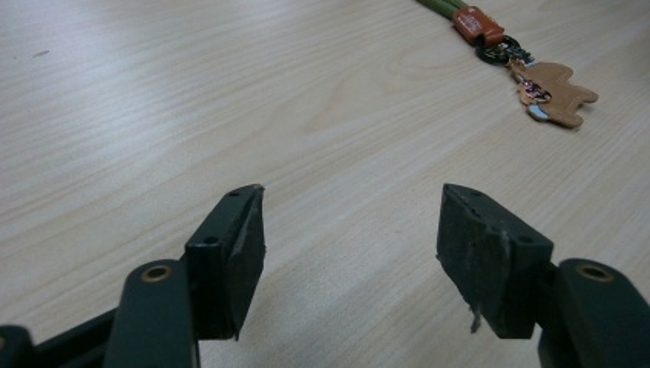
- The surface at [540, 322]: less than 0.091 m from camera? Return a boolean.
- True
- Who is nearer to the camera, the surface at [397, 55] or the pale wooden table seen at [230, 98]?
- Between the surface at [397, 55] and the pale wooden table seen at [230, 98], the one more in the foreground is the pale wooden table seen at [230, 98].
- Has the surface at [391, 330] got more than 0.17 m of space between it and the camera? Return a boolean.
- False
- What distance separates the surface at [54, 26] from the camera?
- The depth of the surface at [54, 26] is 0.218 m.
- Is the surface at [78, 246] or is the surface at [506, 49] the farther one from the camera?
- Out of the surface at [78, 246] and the surface at [506, 49], the one further from the camera is the surface at [506, 49].
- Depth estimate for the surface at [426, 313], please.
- The camera is separated from the surface at [426, 313] by 0.116 m.
